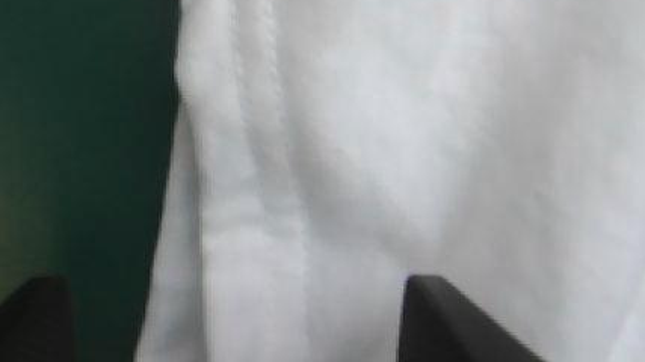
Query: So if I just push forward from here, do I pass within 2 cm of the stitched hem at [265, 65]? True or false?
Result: false
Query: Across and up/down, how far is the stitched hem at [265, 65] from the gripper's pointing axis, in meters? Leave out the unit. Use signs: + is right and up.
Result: (0.004, 0.039)
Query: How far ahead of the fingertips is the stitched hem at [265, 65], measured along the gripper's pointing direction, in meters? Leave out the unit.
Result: 0.016
